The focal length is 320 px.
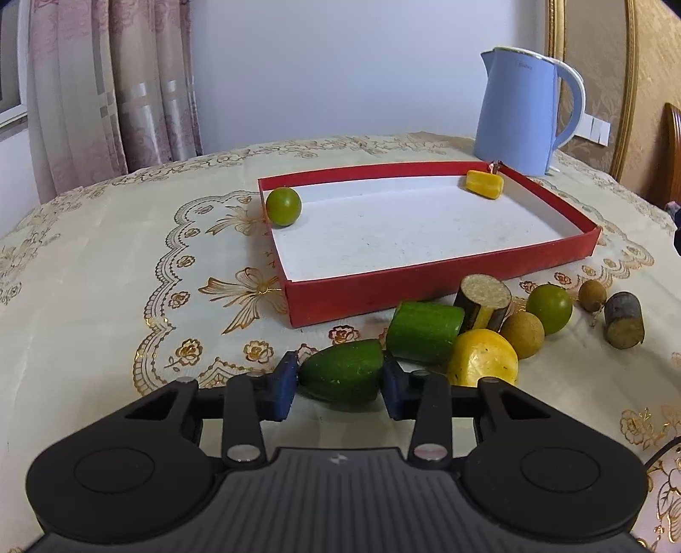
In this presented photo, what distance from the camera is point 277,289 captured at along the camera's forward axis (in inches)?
8.78

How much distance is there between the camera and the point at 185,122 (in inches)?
35.94

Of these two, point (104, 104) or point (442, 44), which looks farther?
point (442, 44)

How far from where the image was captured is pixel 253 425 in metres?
0.072

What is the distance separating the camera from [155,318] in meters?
0.199

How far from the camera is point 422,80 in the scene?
38.35 inches

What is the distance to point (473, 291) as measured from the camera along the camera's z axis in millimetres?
174

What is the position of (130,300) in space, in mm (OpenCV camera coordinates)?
(-164, 14, 212)

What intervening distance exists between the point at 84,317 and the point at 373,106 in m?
1.150

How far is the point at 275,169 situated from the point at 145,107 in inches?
22.30

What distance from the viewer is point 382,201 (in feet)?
1.091

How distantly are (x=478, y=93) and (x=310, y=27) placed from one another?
0.671 metres

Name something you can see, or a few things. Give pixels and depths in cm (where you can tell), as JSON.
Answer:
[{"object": "tan ball", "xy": [522, 334], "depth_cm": 16.2}, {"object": "small brown ball", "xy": [593, 295], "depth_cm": 19.6}, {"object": "red tray", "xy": [426, 293]}, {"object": "blue kettle", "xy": [522, 115], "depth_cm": 42.2}, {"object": "yellow fruit", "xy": [483, 359], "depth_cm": 14.7}, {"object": "green lime", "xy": [549, 303], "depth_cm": 17.5}]

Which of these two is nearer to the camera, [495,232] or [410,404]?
[410,404]

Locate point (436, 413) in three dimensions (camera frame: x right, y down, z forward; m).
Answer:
(0.026, 0.034, 0.076)

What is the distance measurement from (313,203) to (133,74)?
0.722 m

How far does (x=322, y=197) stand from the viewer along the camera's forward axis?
0.335 m

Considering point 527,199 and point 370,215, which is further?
point 527,199
